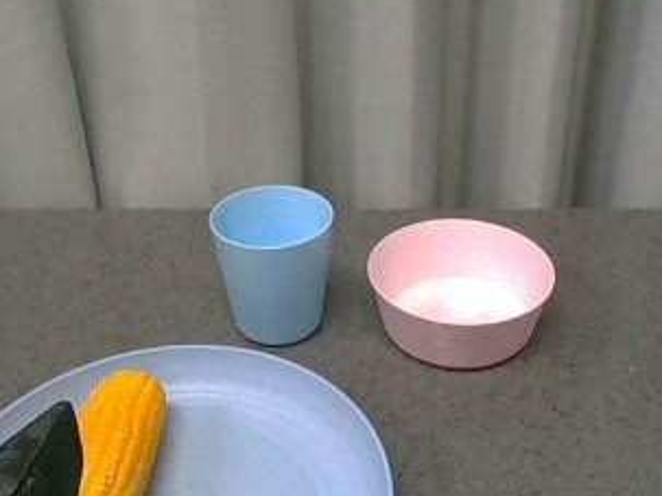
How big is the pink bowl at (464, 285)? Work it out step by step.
Physical size ≈ 11.2 cm
Opposite edges: (376, 293), (549, 293)
Apparent size = 549 - 376 = 173 px
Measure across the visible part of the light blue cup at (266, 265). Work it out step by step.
Physical size ≈ 6.7 cm
Opposite edges: (219, 265), (328, 265)
Apparent size = 328 - 219 = 109 px
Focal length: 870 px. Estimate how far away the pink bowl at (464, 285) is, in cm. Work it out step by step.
Depth = focal length × physical size / apparent size = 870 × 11.2 / 173 = 56.3 cm
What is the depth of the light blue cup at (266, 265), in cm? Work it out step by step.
Depth = focal length × physical size / apparent size = 870 × 6.7 / 109 = 53.5 cm
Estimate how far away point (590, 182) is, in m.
0.73
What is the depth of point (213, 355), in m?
0.51
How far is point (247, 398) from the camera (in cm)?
49.9
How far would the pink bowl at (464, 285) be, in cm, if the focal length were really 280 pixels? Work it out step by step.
Depth = focal length × physical size / apparent size = 280 × 11.2 / 173 = 18.1 cm
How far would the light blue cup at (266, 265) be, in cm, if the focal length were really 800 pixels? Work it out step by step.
Depth = focal length × physical size / apparent size = 800 × 6.7 / 109 = 49.2 cm
